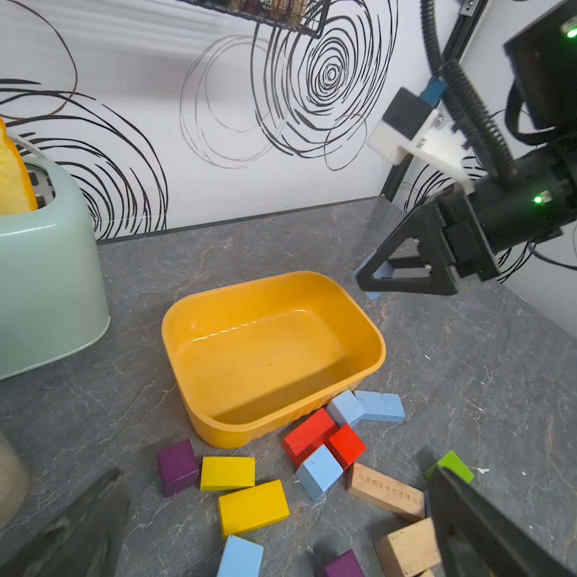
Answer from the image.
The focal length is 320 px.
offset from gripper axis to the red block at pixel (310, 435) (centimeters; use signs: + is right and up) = (+3.5, -19.4)
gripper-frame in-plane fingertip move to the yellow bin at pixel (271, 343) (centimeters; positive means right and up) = (-0.7, -16.5)
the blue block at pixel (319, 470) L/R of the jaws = right
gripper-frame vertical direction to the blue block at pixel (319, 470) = down
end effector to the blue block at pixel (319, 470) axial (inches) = 5.4
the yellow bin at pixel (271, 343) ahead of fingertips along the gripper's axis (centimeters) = 29.2
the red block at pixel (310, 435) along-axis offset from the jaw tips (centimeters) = 17.8
